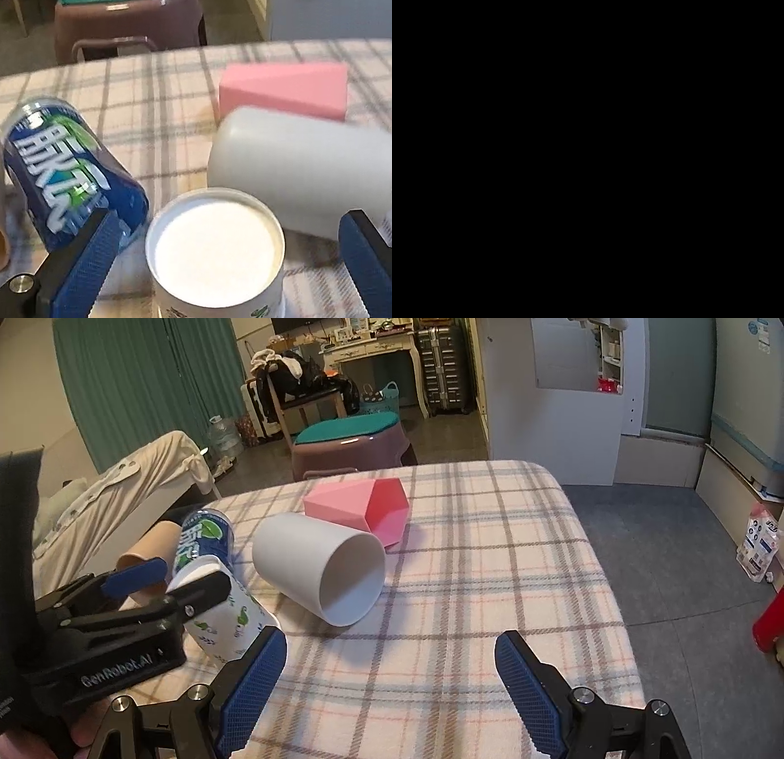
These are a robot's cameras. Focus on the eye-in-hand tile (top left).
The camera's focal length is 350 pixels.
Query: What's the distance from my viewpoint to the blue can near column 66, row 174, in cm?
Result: about 18.1 cm
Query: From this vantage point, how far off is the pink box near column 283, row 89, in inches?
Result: about 9.4 in
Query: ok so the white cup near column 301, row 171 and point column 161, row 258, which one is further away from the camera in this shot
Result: the white cup near column 301, row 171
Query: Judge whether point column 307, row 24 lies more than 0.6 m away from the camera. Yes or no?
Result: yes
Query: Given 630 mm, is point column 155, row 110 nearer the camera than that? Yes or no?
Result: yes
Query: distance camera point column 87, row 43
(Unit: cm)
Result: about 67.9 cm
